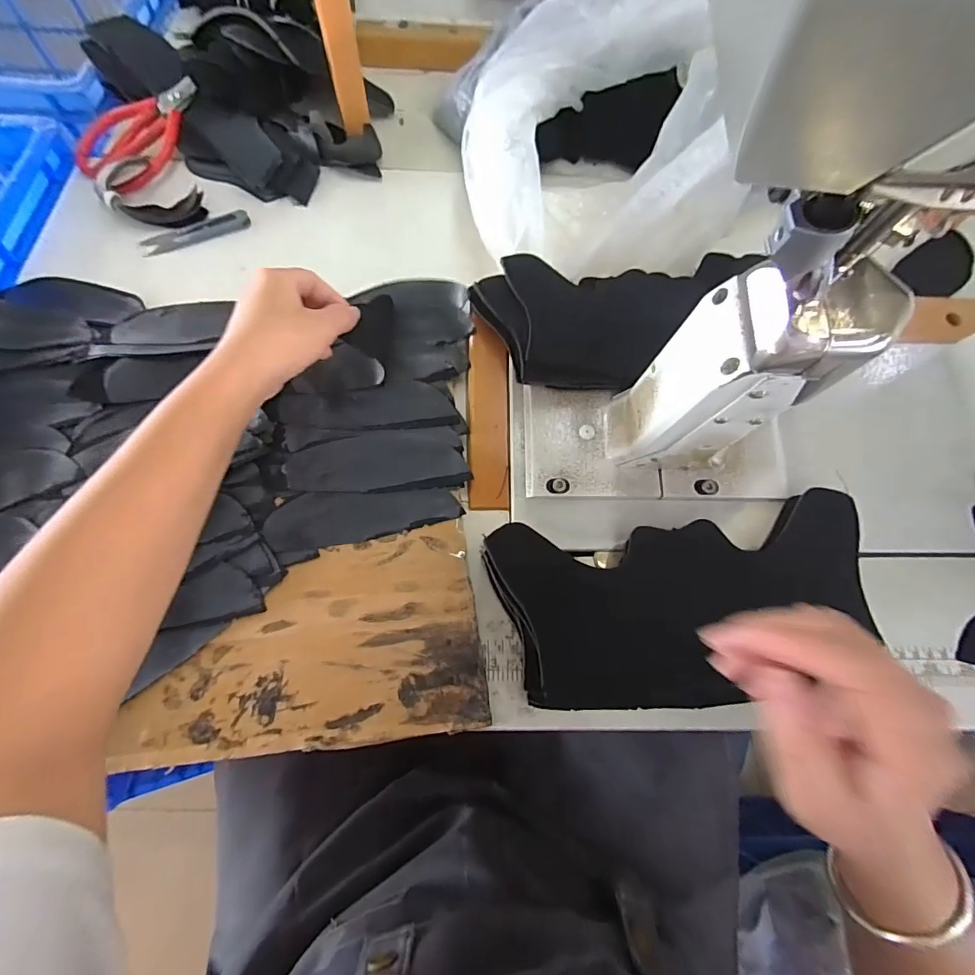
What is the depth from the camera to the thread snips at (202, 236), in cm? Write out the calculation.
Opposite edges: (144, 248), (249, 217)
Real span across the line of sight: about 10.5 cm
Span in pixels = sqrt((249 - 144)^2 + (248 - 217)^2) = 109 px
Focal length: about 480 px
Depth = focal length * real span / span in pixels = 480 * 10.5 / 109 = 46.2 cm
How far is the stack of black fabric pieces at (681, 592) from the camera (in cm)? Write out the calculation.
Opposite edges: (498, 599), (860, 559)
Real span across the line of sight: about 25.0 cm
Span in pixels = sqrt((860 - 498)^2 + (599 - 559)^2) = 364 px
Depth = focal length * real span / span in pixels = 480 * 25.0 / 364 = 33.0 cm
